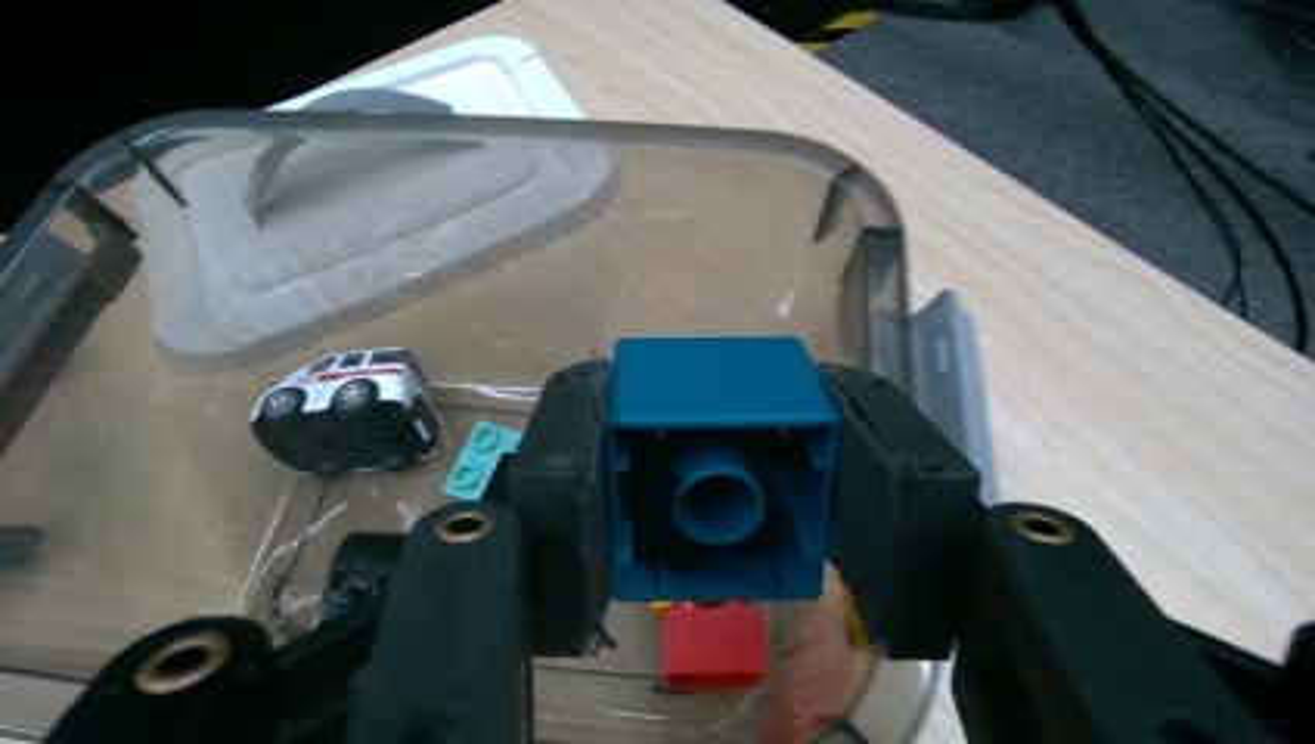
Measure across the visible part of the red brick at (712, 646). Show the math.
Real span ≈ 3.2 cm
Opposite edges: (662, 646), (767, 646)
Apparent span = 767 - 662 = 105 px
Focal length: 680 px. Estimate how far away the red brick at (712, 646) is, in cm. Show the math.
Distance from the camera = focal length · real span / apparent span = 680 · 3.2 / 105 = 20.7 cm
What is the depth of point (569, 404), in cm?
8.7
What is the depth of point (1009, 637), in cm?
6.0
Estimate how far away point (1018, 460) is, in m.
0.272
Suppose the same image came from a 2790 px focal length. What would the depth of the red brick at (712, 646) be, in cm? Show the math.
Distance from the camera = focal length · real span / apparent span = 2790 · 3.2 / 105 = 85.0 cm
